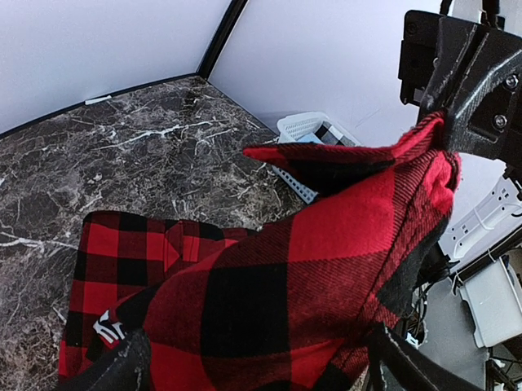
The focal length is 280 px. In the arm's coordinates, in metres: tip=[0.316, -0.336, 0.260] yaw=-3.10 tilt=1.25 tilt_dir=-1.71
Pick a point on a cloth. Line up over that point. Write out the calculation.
Cloth: at (272, 309)
Spot straight below the gripper: (260, 344)
Error right in the image ≈ -0.002 m
Error up in the image ≈ 0.010 m
Image right, in the arm's axes = (cos(yaw), sin(yaw)) = (cos(-3.10), sin(-3.10)) = (-0.999, -0.042)
Image up, in the arm's axes = (-sin(yaw), cos(yaw)) = (0.042, -0.999)
Move = error right · image right + error up · image up = -0.002 · (-0.999, -0.042) + 0.010 · (0.042, -0.999) = (0.002, -0.010) m
New position = tip + move = (0.316, -0.336) + (0.002, -0.010) = (0.318, -0.346) m
Length of the move = √(0.002² + (-0.010)²) = 0.010 m
Lined up before the move (within 0.02 m)? 0.010 < 0.02, so yes
